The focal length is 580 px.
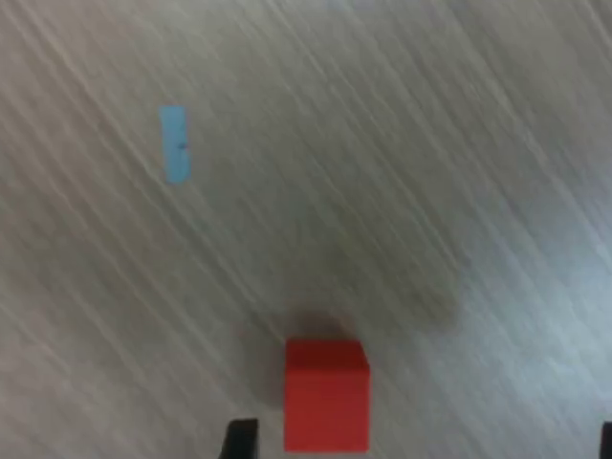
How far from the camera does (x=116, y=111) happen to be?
18.2 cm

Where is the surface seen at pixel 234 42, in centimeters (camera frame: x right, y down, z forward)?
(-2.2, -5.8, 18.0)

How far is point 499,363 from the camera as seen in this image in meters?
0.199

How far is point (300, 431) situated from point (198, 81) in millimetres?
110

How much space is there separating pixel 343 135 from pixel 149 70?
0.063 metres

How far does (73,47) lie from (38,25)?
12 millimetres

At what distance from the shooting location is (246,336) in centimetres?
19.4

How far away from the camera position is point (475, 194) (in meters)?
0.190

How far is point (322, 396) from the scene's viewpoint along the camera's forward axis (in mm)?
170

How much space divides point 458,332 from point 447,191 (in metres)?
0.048

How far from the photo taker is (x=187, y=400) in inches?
7.74

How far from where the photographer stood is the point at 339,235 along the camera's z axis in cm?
19.0

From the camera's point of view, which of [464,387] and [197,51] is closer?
[197,51]

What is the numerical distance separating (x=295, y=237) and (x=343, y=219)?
0.056 feet

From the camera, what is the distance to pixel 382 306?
19.4 cm

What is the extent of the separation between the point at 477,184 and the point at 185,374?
0.115 metres

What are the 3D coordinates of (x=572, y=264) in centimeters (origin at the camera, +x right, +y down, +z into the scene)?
(8.8, 1.1, 19.5)

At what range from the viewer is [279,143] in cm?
18.5

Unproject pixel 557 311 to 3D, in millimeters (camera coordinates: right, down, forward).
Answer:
(85, 27, 197)
